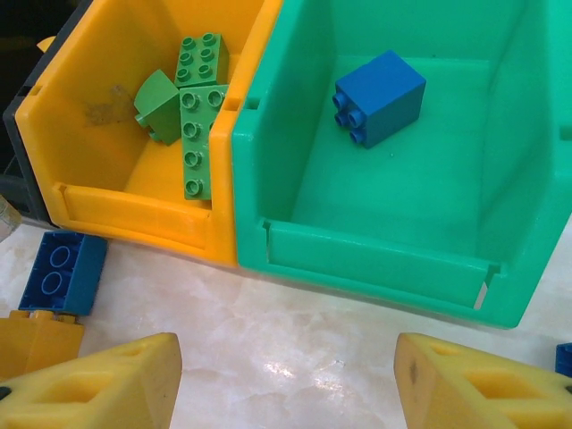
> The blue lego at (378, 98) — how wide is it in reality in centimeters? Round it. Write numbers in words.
five centimetres
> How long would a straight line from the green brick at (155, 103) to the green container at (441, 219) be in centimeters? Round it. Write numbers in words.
nineteen centimetres
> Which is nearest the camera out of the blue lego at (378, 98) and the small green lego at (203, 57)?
the blue lego
